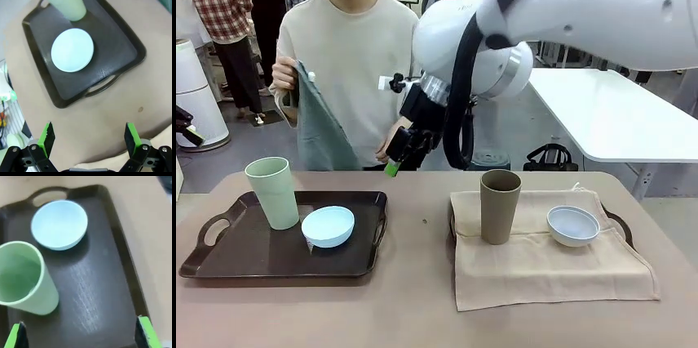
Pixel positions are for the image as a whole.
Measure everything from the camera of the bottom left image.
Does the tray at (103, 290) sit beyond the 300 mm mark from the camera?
yes
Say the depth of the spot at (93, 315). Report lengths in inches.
14.7 in
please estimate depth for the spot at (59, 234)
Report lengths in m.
0.390 m
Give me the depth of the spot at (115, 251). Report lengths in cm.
42.6 cm
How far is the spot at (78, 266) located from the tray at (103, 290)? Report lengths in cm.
7.0 cm
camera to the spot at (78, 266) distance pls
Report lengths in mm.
414 mm
